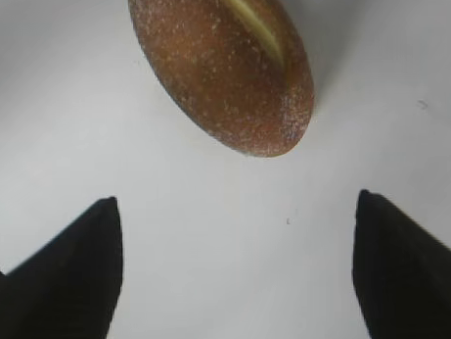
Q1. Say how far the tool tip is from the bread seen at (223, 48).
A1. I estimate 9.4 cm.

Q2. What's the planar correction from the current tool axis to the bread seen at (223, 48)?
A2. Move the gripper 0.4 cm to the left and 2.2 cm up.

